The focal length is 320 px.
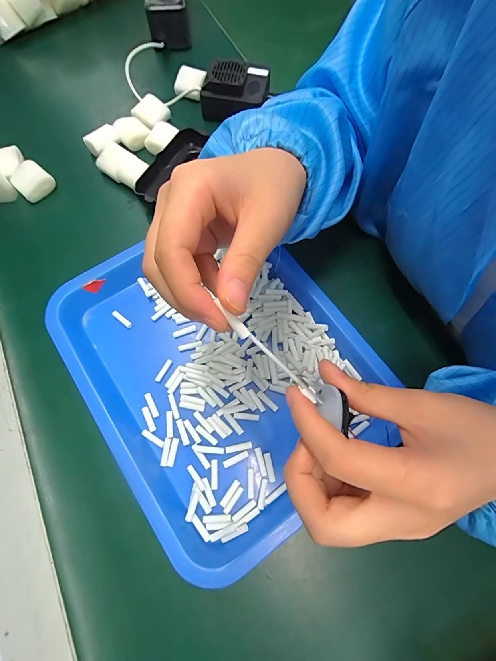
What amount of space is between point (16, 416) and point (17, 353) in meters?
0.059

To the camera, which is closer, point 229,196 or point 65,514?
point 229,196

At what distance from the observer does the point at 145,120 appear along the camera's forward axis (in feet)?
1.302

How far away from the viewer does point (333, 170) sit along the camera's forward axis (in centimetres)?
21.5

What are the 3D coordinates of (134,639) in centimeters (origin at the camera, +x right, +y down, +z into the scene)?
(-8.2, 22.4, 23.3)

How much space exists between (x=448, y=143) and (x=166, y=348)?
0.871ft

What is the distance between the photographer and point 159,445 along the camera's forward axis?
0.889 ft

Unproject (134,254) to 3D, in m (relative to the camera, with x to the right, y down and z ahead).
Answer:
(-0.111, -0.075, 0.314)

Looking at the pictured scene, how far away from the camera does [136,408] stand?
28.2 cm

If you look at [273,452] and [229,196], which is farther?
[273,452]

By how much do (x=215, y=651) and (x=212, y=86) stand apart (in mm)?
548

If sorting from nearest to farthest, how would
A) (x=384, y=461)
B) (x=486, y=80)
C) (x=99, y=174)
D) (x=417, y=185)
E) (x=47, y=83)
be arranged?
(x=384, y=461) < (x=486, y=80) < (x=417, y=185) < (x=99, y=174) < (x=47, y=83)

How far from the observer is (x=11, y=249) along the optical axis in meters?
0.348

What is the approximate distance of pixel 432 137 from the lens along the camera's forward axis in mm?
211

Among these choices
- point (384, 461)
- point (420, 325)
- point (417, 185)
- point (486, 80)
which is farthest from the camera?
point (420, 325)

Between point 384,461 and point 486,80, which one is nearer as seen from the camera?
point 384,461

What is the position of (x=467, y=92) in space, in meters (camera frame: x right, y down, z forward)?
(0.128, -0.138, 0.187)

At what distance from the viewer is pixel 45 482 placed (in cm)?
26.3

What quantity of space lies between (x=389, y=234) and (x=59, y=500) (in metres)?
0.362

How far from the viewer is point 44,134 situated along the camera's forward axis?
415mm

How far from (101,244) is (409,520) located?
14.82 inches

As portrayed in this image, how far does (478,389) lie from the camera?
20.7 cm

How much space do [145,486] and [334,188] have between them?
0.260 meters
